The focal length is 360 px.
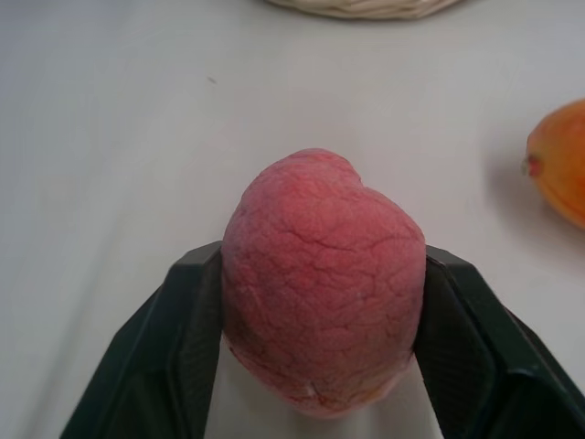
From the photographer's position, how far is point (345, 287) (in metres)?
0.068

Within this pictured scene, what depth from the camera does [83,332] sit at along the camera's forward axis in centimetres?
12.3

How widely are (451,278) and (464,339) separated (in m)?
0.013

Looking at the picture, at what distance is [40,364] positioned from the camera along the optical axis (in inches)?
4.65

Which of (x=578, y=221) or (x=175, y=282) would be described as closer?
(x=175, y=282)

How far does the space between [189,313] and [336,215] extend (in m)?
0.033

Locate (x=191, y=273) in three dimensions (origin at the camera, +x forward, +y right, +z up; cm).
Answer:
(7.2, -1.9, -1.1)

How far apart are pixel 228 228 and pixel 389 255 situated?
1.51 inches

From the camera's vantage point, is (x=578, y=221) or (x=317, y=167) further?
(x=578, y=221)

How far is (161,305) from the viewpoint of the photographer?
2.55 inches

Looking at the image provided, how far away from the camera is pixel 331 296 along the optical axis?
0.224 ft

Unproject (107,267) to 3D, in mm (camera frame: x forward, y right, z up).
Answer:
(138, -69, -19)

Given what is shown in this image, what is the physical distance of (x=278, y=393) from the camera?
0.256 ft

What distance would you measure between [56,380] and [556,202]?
17.0cm

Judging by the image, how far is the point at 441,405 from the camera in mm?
71

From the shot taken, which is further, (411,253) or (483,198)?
(483,198)

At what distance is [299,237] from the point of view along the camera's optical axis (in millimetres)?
71

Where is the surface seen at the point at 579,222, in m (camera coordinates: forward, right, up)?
(0.111, 0.091, -0.001)

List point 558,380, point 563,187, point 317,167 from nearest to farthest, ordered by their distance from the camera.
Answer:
point 558,380 < point 317,167 < point 563,187

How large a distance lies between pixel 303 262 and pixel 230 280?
0.060 feet

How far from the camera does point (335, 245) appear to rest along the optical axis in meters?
0.070

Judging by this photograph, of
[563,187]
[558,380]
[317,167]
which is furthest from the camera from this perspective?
[563,187]
